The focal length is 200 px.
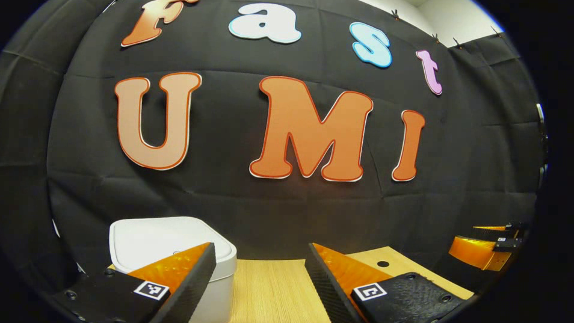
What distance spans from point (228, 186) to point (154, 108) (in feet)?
1.117

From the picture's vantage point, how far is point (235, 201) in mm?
548

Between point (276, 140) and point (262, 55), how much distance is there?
28.6 cm

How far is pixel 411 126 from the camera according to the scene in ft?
2.080

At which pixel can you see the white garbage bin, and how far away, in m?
(157,239), 0.267 m

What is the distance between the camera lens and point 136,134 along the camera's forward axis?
437 mm

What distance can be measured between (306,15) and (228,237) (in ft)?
3.013

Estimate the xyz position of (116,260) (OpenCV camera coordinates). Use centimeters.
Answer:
(-23.9, 17.4, 15.9)

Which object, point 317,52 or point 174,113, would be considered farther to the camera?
point 317,52

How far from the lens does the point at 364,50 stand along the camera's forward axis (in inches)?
21.38

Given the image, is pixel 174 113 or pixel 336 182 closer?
pixel 174 113

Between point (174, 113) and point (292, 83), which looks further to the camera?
point (292, 83)

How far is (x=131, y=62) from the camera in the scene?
1.263ft

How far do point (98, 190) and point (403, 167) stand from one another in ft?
3.701

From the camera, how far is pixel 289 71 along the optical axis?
1.627 ft

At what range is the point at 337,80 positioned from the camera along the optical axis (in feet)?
1.759

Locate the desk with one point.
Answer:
[271,308]

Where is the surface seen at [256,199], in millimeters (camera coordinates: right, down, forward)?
(-90, 132, 561)

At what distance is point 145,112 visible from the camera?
43.1 cm
